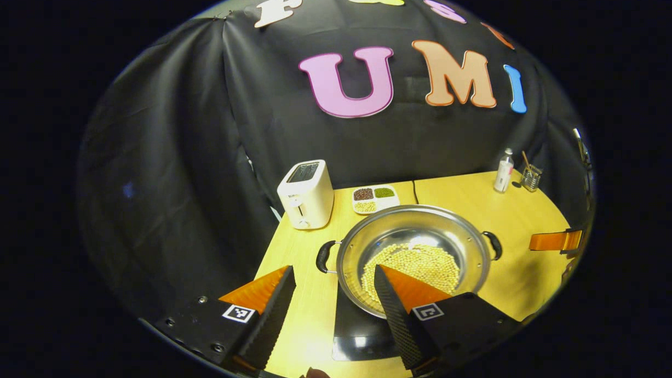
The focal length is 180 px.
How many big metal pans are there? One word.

One

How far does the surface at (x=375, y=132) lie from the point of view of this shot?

564 mm

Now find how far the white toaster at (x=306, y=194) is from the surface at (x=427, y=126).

477 mm

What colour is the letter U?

The letter U is pink-purple.

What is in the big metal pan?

small yellow pieces

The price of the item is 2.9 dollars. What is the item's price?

2.9 dollars

